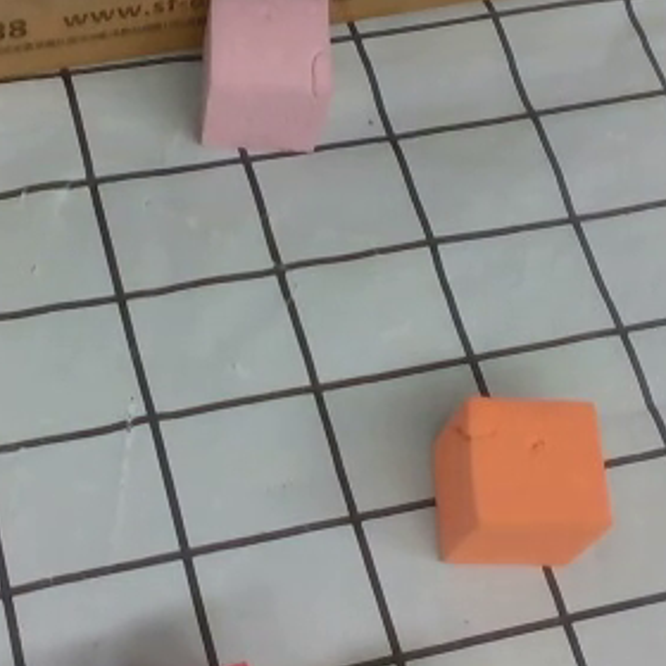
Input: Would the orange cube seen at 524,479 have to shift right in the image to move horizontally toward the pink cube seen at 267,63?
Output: no
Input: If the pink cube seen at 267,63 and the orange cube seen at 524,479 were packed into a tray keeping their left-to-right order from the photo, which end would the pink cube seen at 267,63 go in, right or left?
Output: left
